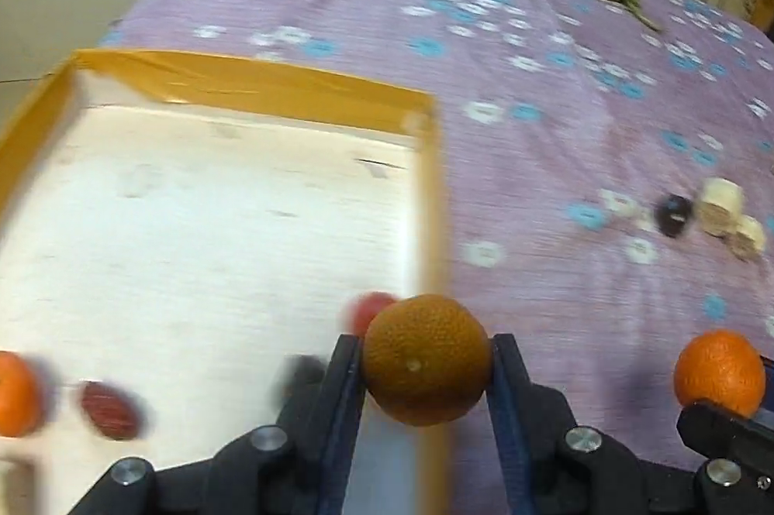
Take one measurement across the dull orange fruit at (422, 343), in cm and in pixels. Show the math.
Physical size ≈ 3.1 cm
Endpoints: (411, 298), (442, 421)
Size in the image = √((442 − 411)² + (421 − 298)²) = 127 px
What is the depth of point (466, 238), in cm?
25.2
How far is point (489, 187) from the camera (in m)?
0.279
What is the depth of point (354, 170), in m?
0.264
